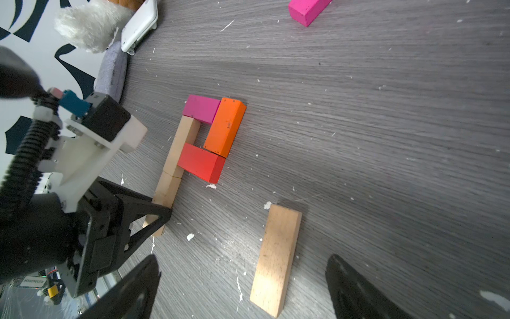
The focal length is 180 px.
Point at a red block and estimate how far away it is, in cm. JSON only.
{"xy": [200, 162], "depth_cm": 20.6}
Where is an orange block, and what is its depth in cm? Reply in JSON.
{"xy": [229, 114], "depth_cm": 19.8}
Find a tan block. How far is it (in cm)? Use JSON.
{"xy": [284, 218], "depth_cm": 14.3}
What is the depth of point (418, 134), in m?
0.12
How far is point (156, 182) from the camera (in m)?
0.27
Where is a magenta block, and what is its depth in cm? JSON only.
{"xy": [200, 108], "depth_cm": 22.6}
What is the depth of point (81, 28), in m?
0.34
